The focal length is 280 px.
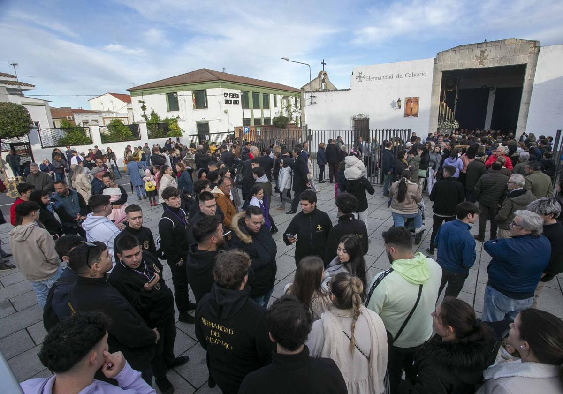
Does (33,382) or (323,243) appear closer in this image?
(33,382)

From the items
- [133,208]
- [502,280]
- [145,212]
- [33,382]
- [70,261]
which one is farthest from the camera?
[145,212]

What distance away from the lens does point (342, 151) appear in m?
11.0

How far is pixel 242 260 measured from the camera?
2008 millimetres

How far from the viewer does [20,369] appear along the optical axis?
3.10 m

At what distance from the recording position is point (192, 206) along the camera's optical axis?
180 inches

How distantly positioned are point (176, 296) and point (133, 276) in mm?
1359

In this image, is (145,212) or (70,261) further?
(145,212)

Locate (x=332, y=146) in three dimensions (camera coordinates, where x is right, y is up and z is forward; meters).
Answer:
(1.93, 1.91, 10.45)

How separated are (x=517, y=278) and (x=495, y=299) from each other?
1.22 ft

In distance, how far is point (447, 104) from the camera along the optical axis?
21500 mm

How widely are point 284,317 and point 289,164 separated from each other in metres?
6.79

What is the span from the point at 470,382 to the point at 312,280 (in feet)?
3.41

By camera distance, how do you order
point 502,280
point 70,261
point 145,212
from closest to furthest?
point 70,261, point 502,280, point 145,212

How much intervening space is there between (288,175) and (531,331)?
6.69 m

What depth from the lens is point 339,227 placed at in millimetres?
3227

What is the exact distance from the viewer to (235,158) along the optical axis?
11.3 m

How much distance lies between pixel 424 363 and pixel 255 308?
106cm

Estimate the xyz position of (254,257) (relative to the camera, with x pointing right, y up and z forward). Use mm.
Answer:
(-288, -644, 2975)

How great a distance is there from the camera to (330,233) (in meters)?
3.28

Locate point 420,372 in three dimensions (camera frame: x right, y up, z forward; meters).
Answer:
(0.78, -0.99, 1.58)

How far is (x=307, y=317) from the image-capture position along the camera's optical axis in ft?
4.83

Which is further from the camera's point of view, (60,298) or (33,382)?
(60,298)
